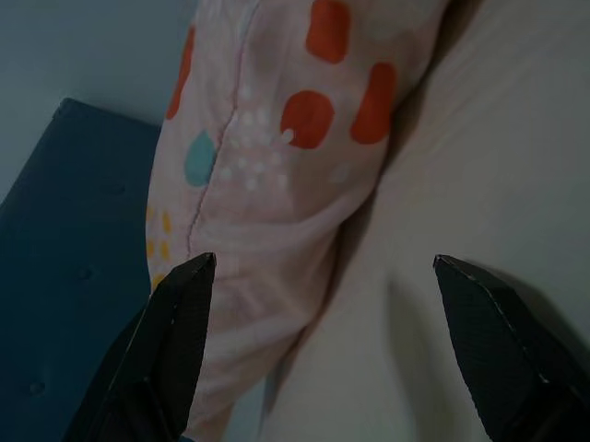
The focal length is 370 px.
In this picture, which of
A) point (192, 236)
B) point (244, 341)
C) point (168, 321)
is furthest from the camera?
point (244, 341)

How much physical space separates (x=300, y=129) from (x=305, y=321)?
140mm

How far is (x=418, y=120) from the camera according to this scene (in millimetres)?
176

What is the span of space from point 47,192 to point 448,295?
0.99 meters

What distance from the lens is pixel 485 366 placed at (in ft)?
0.28

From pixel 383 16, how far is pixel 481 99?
56mm

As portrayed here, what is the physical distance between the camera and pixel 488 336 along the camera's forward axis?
8.4 cm

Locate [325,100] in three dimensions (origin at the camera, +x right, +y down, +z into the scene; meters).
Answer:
(0.014, -0.054, 0.171)

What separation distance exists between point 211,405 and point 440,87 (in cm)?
28.3

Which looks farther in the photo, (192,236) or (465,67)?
(192,236)

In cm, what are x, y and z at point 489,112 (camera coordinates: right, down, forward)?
(6.9, -3.7, 13.2)

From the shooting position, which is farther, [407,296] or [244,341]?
[244,341]

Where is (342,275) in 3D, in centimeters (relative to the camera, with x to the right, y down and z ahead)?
(2.9, 3.5, 22.7)

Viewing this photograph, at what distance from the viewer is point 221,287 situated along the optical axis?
225mm

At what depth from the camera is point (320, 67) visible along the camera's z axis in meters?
0.16

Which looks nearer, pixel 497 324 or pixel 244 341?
pixel 497 324

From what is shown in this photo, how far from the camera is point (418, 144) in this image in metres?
0.17

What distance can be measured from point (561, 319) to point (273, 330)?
19.3 centimetres

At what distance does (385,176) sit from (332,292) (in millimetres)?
85

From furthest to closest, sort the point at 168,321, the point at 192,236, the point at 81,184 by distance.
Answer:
the point at 81,184
the point at 192,236
the point at 168,321

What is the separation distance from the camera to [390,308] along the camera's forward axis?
162 millimetres

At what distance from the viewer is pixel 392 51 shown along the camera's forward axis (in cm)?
16.9

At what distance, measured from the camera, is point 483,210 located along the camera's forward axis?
0.392 feet
